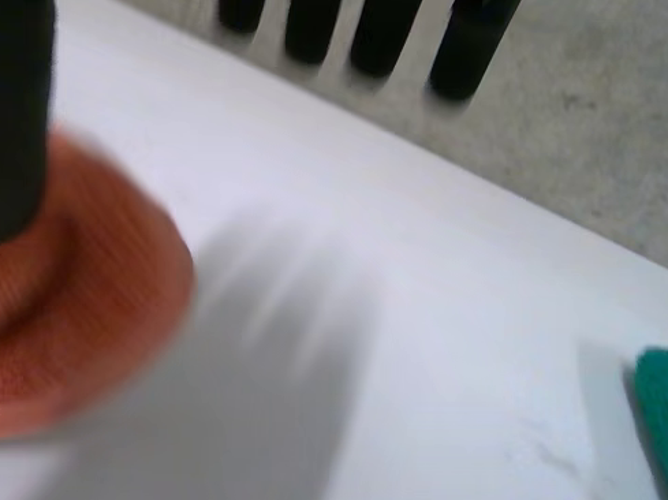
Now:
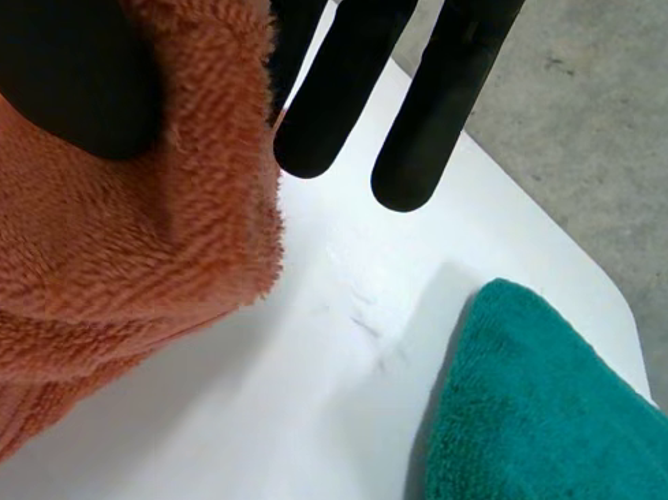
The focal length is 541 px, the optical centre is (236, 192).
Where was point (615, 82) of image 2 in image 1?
[640, 102]
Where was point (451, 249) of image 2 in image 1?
[572, 325]
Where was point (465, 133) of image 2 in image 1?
[508, 191]
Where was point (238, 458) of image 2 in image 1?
out of view
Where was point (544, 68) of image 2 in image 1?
[563, 109]
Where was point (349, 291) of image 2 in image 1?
[517, 422]
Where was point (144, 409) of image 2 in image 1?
out of view
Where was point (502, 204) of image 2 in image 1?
[580, 253]
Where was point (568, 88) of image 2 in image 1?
[595, 120]
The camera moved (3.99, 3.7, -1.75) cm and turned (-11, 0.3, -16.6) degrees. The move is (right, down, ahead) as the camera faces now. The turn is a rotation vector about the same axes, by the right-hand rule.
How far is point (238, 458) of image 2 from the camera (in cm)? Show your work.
In image 1: out of view, so can't triangulate
Depth: about 18.4 cm
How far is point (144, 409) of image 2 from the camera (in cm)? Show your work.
In image 1: out of view, so can't triangulate
Depth: about 17.6 cm
